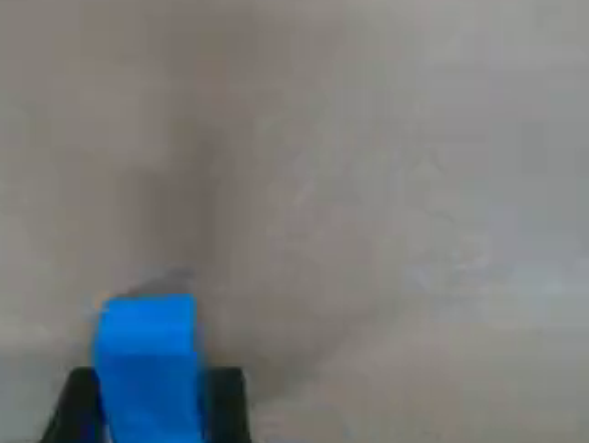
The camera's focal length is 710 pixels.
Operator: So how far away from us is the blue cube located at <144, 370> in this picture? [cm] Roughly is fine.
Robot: 14
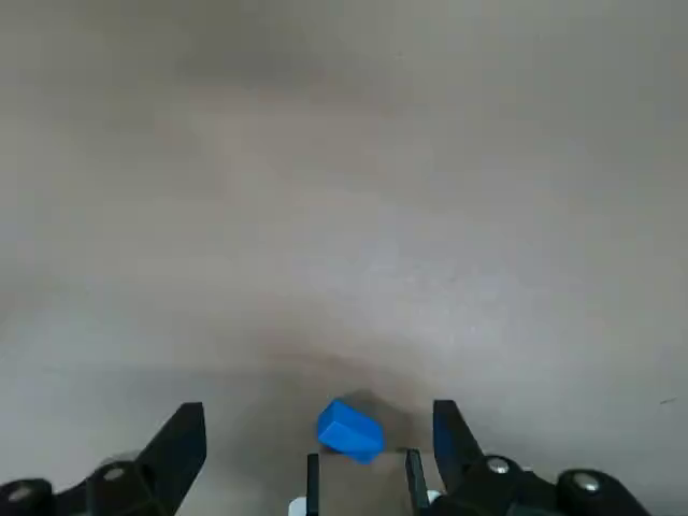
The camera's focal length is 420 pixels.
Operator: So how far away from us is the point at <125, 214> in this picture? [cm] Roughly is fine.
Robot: 23
